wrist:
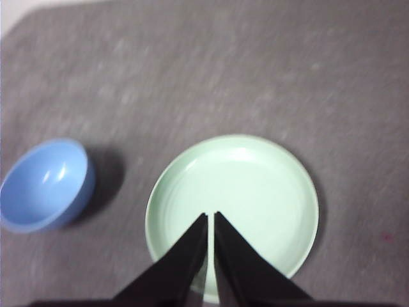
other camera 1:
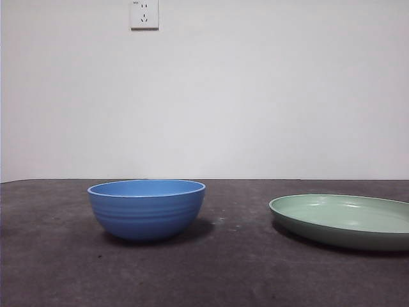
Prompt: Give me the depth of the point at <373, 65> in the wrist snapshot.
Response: 42.5 cm

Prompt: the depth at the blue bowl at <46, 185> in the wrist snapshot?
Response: 43.9 cm

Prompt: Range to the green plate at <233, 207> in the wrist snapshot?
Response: 35.4 cm

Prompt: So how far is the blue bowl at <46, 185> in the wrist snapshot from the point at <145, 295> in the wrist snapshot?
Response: 43.9 cm

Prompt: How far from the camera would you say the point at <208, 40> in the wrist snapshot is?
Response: 55.5 cm

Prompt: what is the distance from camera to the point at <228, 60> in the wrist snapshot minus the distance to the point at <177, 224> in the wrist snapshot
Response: 14.9 cm

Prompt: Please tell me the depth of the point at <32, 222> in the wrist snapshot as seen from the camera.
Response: 38.6 cm

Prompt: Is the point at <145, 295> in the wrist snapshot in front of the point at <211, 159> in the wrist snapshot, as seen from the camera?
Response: Yes

